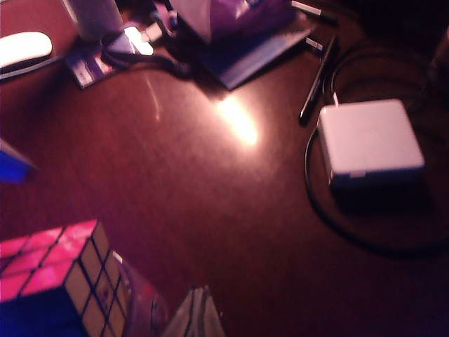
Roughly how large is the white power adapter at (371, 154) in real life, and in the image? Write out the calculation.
Actual size ≈ 8.3 cm
Endpoints: (366, 102), (375, 185)
Apparent size = √((375 - 366)² + (185 - 102)²) = 83 px
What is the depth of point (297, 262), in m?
0.269
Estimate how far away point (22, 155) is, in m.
0.358
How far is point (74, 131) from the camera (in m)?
0.369
